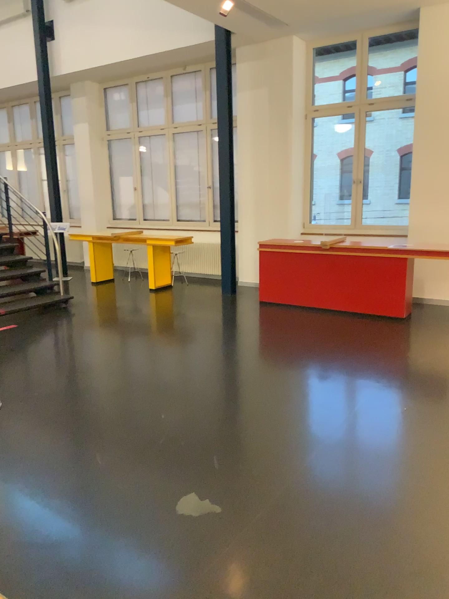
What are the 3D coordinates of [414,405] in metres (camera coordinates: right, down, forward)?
(1.39, 0.82, 3.62)

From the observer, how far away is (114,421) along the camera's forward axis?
349 cm

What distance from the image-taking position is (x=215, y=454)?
3.03 meters

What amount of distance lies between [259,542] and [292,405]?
1.51 m

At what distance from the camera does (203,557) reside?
2.18 meters

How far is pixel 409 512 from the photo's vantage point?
244 centimetres

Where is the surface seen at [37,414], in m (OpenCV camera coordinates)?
(-1.36, 0.88, 3.62)

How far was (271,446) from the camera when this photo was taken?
10.2ft

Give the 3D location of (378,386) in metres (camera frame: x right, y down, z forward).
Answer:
(1.25, 0.75, 3.99)

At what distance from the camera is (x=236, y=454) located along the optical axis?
9.92ft

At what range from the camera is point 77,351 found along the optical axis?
4.99 m

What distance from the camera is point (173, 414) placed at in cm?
359

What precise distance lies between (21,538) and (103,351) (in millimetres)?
2756

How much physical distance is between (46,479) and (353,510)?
5.46 ft

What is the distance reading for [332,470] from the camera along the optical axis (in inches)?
111

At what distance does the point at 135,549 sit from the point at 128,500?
1.23ft

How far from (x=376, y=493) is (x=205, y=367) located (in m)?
2.17
